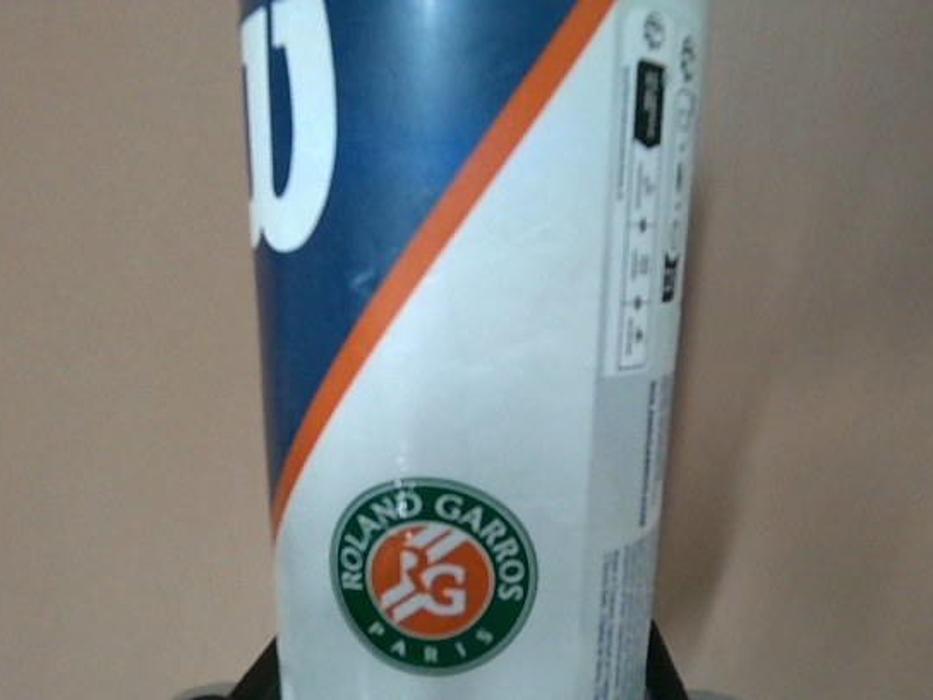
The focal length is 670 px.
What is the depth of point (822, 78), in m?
0.172
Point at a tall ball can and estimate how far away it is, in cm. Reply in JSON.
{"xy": [472, 167], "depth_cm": 7.7}
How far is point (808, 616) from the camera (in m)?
0.201
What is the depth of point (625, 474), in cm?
9.4
